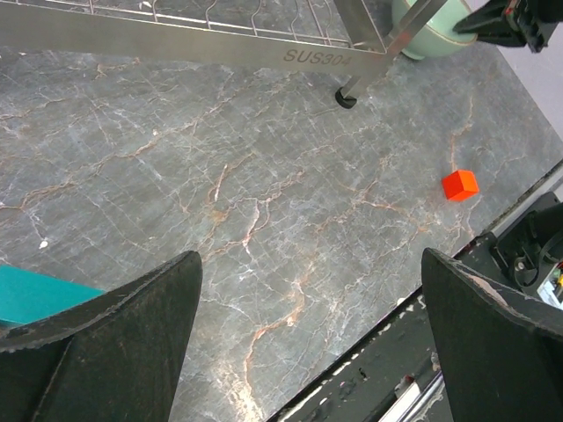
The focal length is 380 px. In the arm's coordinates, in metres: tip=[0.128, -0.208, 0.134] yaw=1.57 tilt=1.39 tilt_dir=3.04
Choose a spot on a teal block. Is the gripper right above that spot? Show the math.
Teal block: pixel (25, 296)
Where the gripper would land: (214, 319)
Offset right in the image ≈ -0.101 m
Offset up in the image ≈ -0.003 m
Image right, in the arm's axes = (cos(yaw), sin(yaw)) = (cos(1.57), sin(1.57)) = (0.001, 1.000)
Image up, in the arm's axes = (-sin(yaw), cos(yaw)) = (-1.000, 0.001)
Move = offset right × image right + offset up × image up = -0.101 × (0.001, 1.000) + (-0.003) × (-1.000, 0.001) = (0.003, -0.101) m
Goal = tip + move = (0.128, -0.208) + (0.003, -0.101) = (0.131, -0.309) m
Distance to move = √(0.003² + (-0.101)²) = 0.101 m
Lined up (within 0.02 m)? 0.101 ≥ 0.02, so no
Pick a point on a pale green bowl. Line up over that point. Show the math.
Pale green bowl: pixel (436, 41)
Where the gripper would land: (214, 319)
Offset right in the image ≈ 0.221 m
Offset up in the image ≈ 0.348 m
Image right, in the arm's axes = (cos(yaw), sin(yaw)) = (cos(1.57), sin(1.57)) = (0.001, 1.000)
Image up, in the arm's axes = (-sin(yaw), cos(yaw)) = (-1.000, 0.001)
Move = offset right × image right + offset up × image up = 0.221 × (0.001, 1.000) + 0.348 × (-1.000, 0.001) = (-0.348, 0.221) m
Goal = tip + move = (0.128, -0.208) + (-0.348, 0.221) = (-0.220, 0.013) m
Distance to move = √((-0.348)² + 0.221²) = 0.412 m
Already lined up (within 0.02 m)? 0.412 ≥ 0.02, so no
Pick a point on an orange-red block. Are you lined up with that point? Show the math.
Orange-red block: pixel (460, 182)
Where the gripper would land: (214, 319)
Offset right in the image ≈ 0.240 m
Offset up in the image ≈ 0.163 m
Image right, in the arm's axes = (cos(yaw), sin(yaw)) = (cos(1.57), sin(1.57)) = (0.001, 1.000)
Image up, in the arm's axes = (-sin(yaw), cos(yaw)) = (-1.000, 0.001)
Move = offset right × image right + offset up × image up = 0.240 × (0.001, 1.000) + 0.163 × (-1.000, 0.001) = (-0.163, 0.240) m
Goal = tip + move = (0.128, -0.208) + (-0.163, 0.240) = (-0.035, 0.032) m
Distance to move = √((-0.163)² + 0.240²) = 0.290 m
Lined up (within 0.02 m)? 0.290 ≥ 0.02, so no
